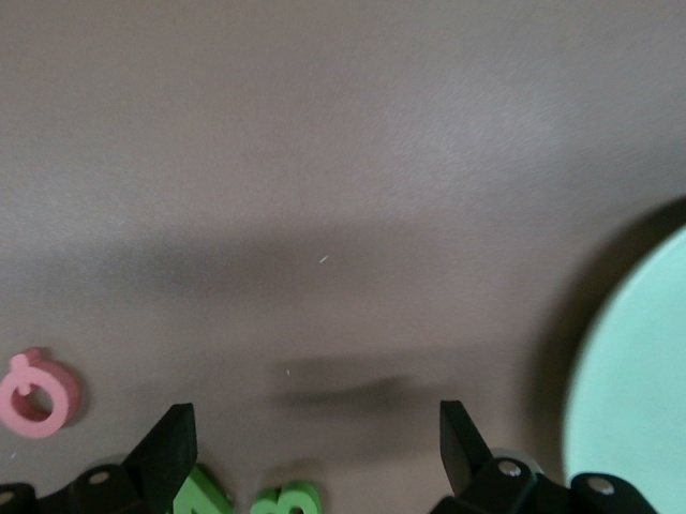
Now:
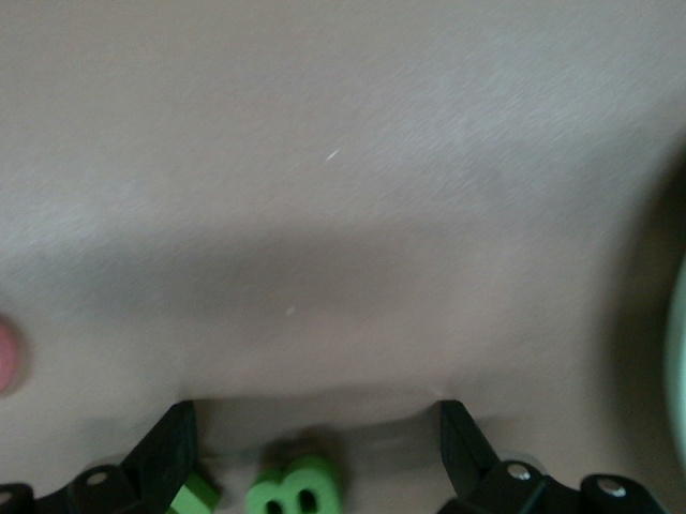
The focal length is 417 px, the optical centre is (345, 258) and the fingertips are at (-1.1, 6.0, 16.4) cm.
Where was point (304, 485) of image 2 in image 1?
[294, 504]
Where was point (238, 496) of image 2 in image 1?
[245, 509]
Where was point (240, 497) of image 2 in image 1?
[247, 510]
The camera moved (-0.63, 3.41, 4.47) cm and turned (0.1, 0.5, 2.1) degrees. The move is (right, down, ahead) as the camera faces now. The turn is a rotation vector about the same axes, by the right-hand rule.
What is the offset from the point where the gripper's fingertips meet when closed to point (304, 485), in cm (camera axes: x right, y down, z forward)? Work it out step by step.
Match in image 1: (294, 504)
Lens distortion: small, but the point shifts too little to triangulate reliably
Estimated depth: about 13.7 cm
Right of the camera = (x - centre x) * depth / focal length = (304 - 345) * 13.7 / 417 = -1.3 cm
Down from the camera = (y - centre y) * depth / focal length = (485 - 258) * 13.7 / 417 = 7.5 cm
From the fingertips = (right, down, depth) - fingertips = (-1.3, 7.5, 13.7) - (-1.1, 6.0, 16.4) = (-0.2, 1.5, -2.7) cm
Between the fingers? maybe
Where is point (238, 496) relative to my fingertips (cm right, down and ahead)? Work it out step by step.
Match in image 1: (245, 509)
Lens distortion: small, but the point shifts too little to triangulate reliably
Estimated depth: about 14.7 cm
Right of the camera = (x - centre x) * depth / focal length = (238 - 345) * 14.7 / 417 = -3.8 cm
Down from the camera = (y - centre y) * depth / focal length = (496 - 258) * 14.7 / 417 = 8.4 cm
From the fingertips = (right, down, depth) - fingertips = (-3.8, 8.4, 14.7) - (-1.1, 6.0, 16.4) = (-2.7, 2.4, -1.7) cm
Between the fingers? no
